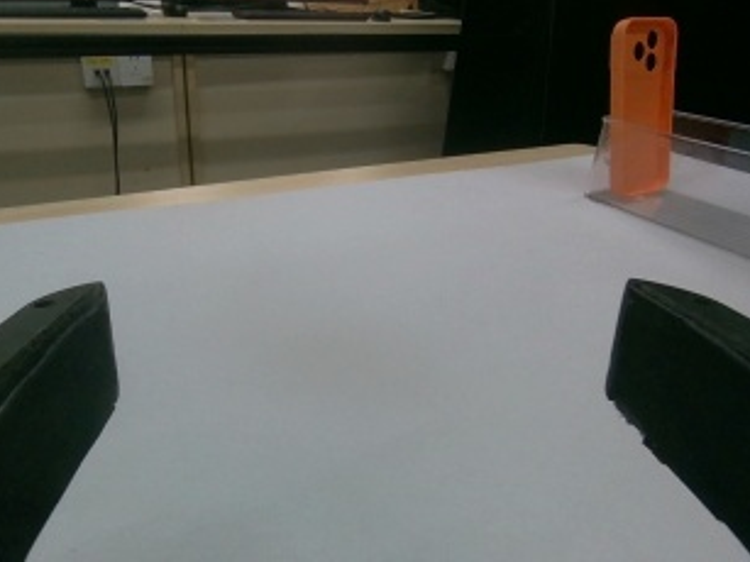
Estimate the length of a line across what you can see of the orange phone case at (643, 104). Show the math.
Physical span ≈ 15.2 cm
Edges: (643, 18), (643, 194)
Span in pixels = 194 - 18 = 176 px
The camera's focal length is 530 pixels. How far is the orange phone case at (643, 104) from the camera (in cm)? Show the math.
Distance = focal length · physical span / span in pixels = 530 · 15.2 / 176 = 45.8 cm
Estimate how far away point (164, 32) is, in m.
1.17
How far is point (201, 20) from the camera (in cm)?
128.8
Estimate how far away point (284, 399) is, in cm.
24.2
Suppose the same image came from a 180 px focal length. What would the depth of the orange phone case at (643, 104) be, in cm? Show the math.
Distance = focal length · physical span / span in pixels = 180 · 15.2 / 176 = 15.5 cm
